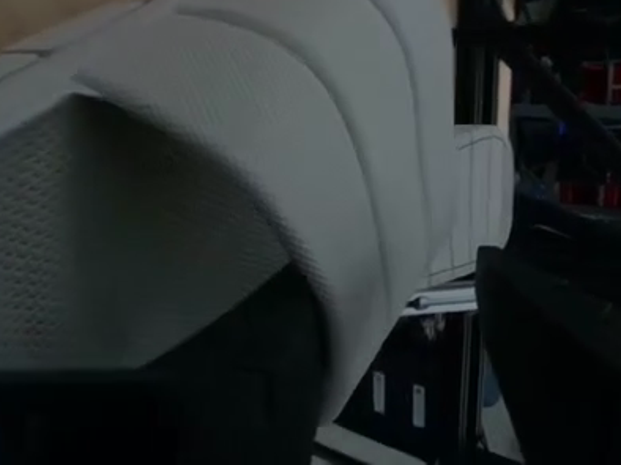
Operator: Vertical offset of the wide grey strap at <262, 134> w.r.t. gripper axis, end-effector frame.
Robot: Up by 0.035 m.
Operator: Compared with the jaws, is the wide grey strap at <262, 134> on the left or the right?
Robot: Left.
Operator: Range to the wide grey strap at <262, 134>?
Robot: 0.083 m.
